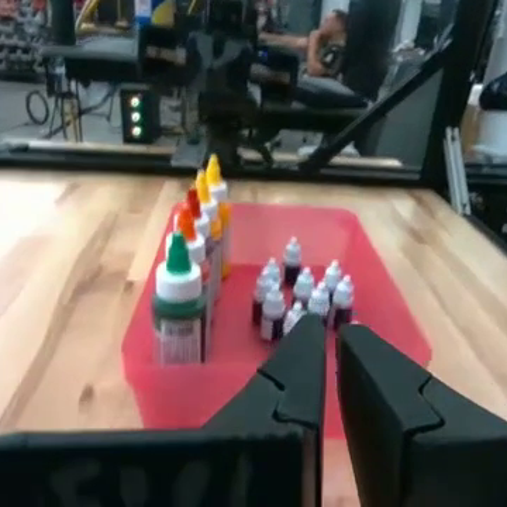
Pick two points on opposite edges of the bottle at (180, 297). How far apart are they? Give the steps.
True size ≈ 2.9 cm
Edges: (154, 297), (203, 297)
Apparent size = 203 − 154 = 49 px
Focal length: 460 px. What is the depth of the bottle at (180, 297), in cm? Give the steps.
Distance from the camera = focal length × true size ÷ apparent size = 460 × 2.9 ÷ 49 = 27.2 cm
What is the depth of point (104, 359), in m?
0.330
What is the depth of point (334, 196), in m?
0.671
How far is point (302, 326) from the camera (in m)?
0.097
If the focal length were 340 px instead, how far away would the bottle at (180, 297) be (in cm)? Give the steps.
Distance from the camera = focal length × true size ÷ apparent size = 340 × 2.9 ÷ 49 = 20.1 cm
